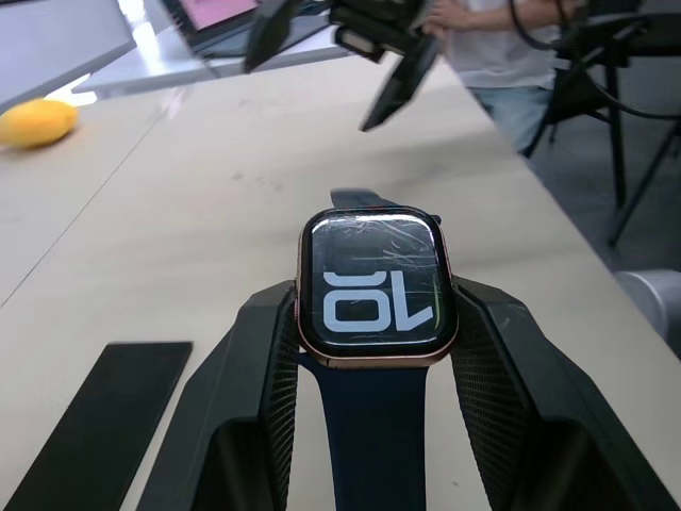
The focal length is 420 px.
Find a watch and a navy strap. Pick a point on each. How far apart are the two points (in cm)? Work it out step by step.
Watch: at (377, 318), depth ≈ 8.6 cm
Navy strap: at (375, 407), depth ≈ 8.3 cm
Offset across the image ≈ 1.7 cm
Depth offset = 8.6 − 8.3 = 0.3 cm
Distance = √(offset across the image² + depth offset²) = √(1.7² + 0.3²) = 1.7 cm
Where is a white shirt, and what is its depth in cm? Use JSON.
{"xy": [502, 68], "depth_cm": 101.1}
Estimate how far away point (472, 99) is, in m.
0.470
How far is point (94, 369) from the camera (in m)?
0.240
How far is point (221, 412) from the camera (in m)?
0.058
